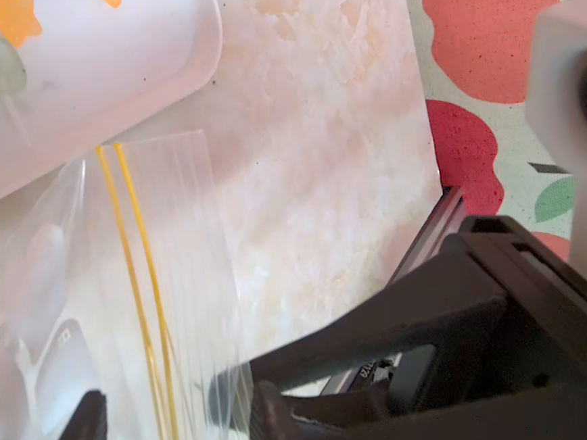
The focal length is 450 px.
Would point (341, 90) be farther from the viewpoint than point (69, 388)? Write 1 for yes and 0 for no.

1

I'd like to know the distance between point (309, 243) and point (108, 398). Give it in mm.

199

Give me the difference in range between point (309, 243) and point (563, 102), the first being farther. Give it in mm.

247

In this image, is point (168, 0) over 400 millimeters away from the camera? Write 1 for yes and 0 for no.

0

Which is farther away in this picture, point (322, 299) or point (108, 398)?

point (322, 299)

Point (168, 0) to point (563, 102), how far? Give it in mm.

184

